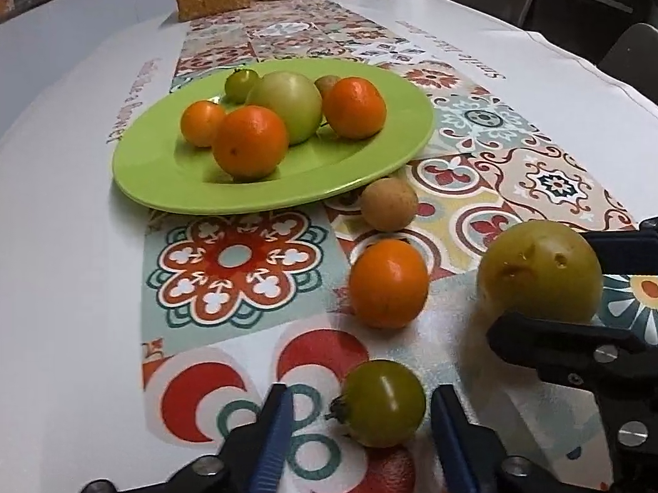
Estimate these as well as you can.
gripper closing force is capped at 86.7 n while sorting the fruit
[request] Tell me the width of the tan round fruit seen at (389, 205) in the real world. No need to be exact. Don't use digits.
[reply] three centimetres
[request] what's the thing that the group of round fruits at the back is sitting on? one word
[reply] plate
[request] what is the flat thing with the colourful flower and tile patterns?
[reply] it's a patterned cloth covering the middle of the table.
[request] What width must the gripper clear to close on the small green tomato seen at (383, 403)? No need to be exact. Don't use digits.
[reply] three centimetres
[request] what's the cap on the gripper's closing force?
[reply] 86.7 n
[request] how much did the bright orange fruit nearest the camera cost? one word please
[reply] unknown
